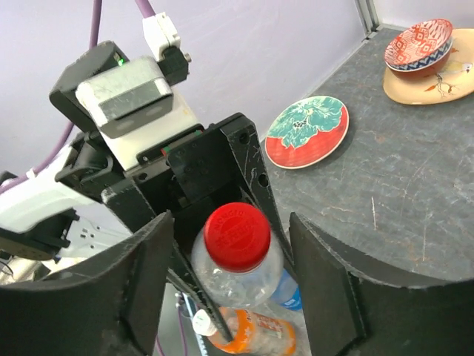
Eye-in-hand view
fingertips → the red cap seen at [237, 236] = 1.8 centimeters
